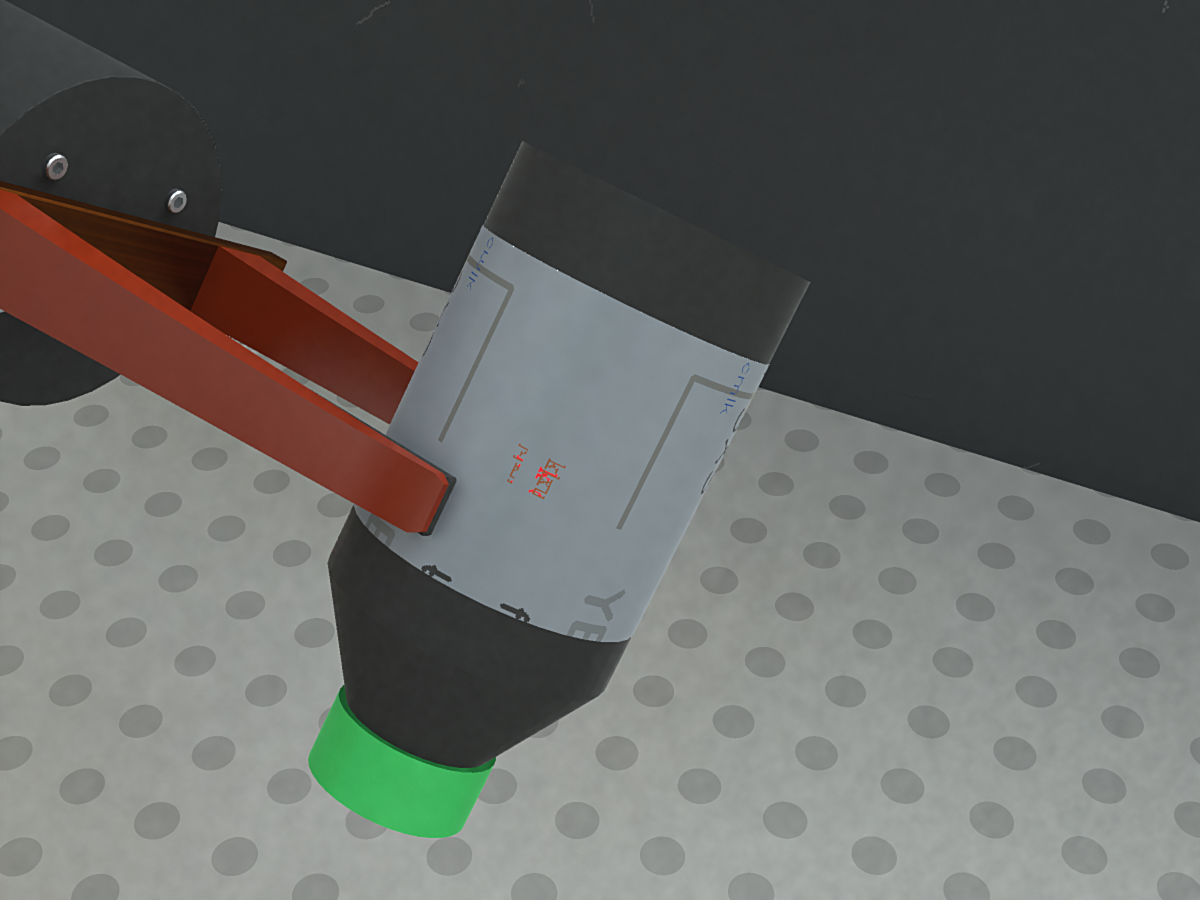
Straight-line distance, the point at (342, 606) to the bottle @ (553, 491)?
1.7 in
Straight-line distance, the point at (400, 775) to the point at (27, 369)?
4.7 in
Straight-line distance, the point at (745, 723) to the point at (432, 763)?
8.3 in
